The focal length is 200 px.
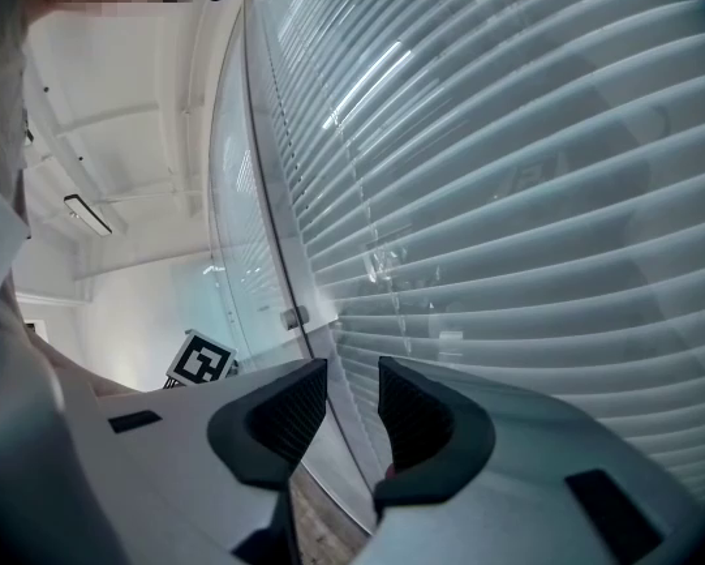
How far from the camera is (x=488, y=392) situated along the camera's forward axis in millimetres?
129

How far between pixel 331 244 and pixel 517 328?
202 mm

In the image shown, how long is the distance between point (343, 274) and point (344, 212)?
73 millimetres

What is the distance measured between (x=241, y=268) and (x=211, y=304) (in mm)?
2394

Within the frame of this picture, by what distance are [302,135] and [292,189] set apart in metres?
0.082

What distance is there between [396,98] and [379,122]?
0.081 feet

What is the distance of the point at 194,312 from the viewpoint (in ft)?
7.800

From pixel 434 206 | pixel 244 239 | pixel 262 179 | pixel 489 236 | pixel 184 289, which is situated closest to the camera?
pixel 489 236

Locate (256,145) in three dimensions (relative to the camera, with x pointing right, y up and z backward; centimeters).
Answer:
(-17.4, 24.0, -28.1)

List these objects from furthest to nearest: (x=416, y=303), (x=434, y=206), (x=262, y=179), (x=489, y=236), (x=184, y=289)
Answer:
(x=184, y=289) > (x=262, y=179) > (x=416, y=303) > (x=434, y=206) > (x=489, y=236)

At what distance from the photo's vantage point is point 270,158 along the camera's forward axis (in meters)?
0.282

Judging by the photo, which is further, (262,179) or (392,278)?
(262,179)

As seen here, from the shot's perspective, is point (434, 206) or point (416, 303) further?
point (416, 303)

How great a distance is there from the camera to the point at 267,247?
1.141 ft

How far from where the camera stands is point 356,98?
14.3 centimetres

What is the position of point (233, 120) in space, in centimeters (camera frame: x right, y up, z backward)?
(-32.9, 43.3, -38.5)

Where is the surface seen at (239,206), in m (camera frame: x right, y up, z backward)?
(-0.326, 0.211, -0.492)

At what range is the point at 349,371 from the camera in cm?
28.1

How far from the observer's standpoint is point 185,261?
2.276 meters

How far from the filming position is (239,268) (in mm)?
715

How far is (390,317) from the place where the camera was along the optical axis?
0.633 ft

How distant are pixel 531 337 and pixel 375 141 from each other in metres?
0.191

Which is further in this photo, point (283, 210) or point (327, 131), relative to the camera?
point (283, 210)
